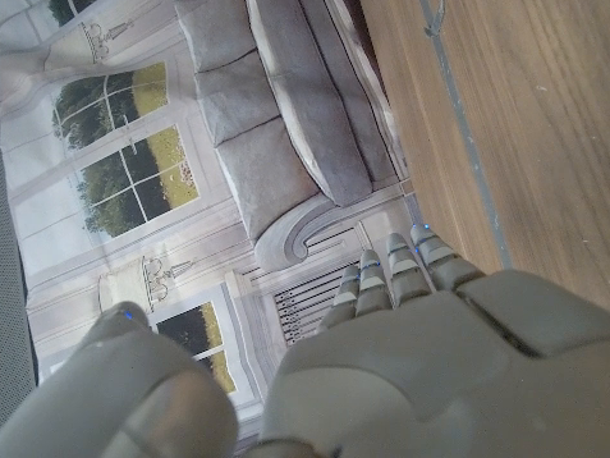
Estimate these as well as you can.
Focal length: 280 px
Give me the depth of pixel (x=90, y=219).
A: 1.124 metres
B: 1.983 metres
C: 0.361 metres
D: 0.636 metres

D: 0.636 metres

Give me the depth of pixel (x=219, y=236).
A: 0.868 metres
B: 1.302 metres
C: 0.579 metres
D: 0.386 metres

C: 0.579 metres

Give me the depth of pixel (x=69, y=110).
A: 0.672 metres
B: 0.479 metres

A: 0.672 metres

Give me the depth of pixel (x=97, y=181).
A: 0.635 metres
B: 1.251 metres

A: 0.635 metres

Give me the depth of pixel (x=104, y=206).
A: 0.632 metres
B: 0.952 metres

A: 0.632 metres

